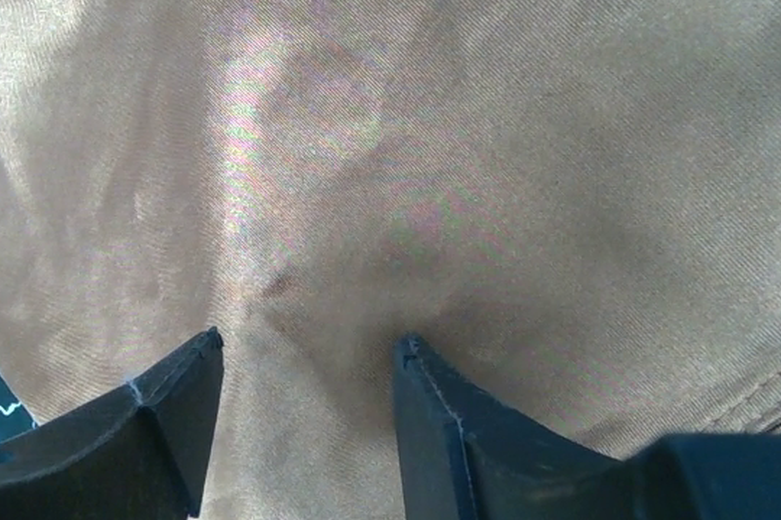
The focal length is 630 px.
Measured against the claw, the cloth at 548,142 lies right.
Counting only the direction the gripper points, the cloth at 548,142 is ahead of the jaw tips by 0.018 metres.
